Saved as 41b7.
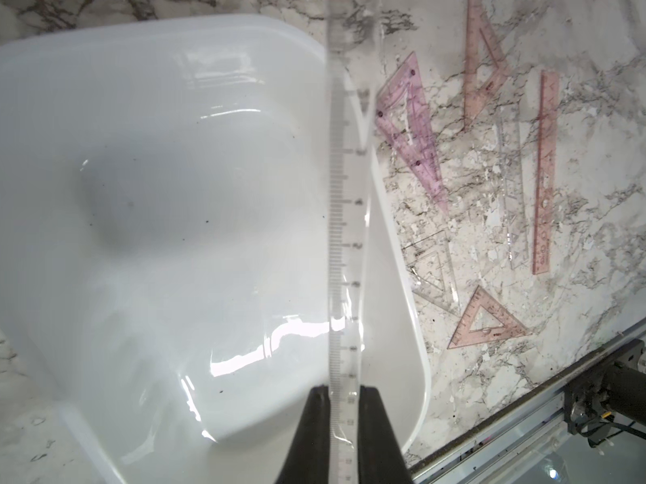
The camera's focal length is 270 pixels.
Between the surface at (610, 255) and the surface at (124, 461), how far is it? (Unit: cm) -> ~56.6 centimetres
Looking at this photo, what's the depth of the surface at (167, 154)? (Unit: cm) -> ~16.3 centimetres
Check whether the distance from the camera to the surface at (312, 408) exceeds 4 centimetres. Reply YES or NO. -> YES
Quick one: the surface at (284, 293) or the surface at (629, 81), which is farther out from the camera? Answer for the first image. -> the surface at (629, 81)
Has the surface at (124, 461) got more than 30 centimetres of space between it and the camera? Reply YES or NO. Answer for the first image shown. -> NO
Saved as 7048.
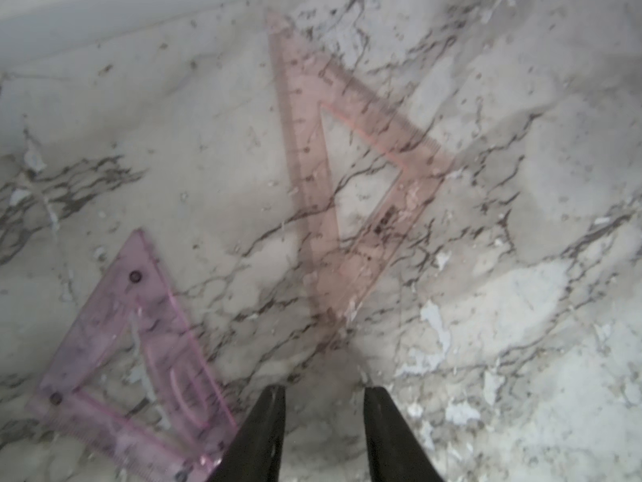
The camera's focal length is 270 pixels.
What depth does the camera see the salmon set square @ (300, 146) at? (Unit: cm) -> ~10.1 centimetres
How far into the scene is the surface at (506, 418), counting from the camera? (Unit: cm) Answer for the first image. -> ~30.9 centimetres
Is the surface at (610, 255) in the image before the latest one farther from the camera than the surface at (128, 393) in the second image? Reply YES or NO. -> YES
